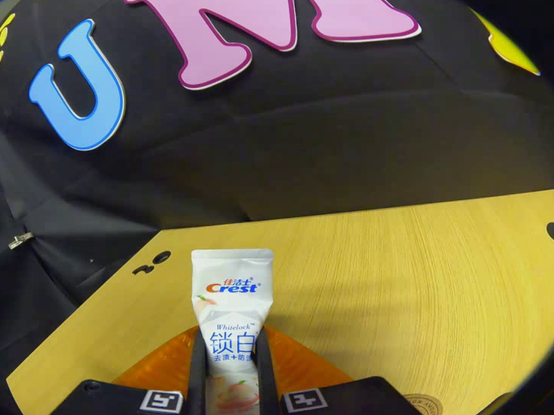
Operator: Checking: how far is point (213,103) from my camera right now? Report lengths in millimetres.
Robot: Depth: 368 millimetres.
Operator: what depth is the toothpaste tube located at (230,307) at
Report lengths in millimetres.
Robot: 108 millimetres from the camera.
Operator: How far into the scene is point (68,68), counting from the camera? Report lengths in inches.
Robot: Looks like 11.3 inches.
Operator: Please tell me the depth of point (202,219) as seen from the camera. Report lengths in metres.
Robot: It's about 0.625 metres away.
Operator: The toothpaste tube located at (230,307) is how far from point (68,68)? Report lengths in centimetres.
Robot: 59.5 centimetres
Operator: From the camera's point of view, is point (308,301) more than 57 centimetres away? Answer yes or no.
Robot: no
